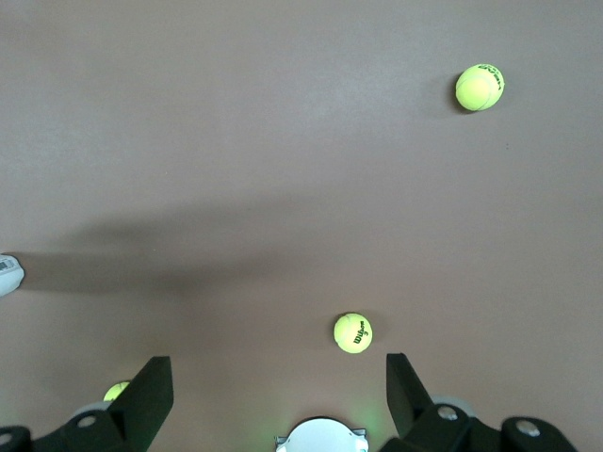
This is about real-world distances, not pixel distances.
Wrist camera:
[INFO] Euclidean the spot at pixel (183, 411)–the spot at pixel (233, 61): 67.0cm
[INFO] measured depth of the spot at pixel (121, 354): 70.7cm
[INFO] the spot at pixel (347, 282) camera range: 66.4cm
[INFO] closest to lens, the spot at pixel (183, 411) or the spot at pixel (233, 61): the spot at pixel (233, 61)
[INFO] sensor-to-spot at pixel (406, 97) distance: 58.9cm
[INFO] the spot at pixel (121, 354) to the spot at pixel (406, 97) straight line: 70.6cm
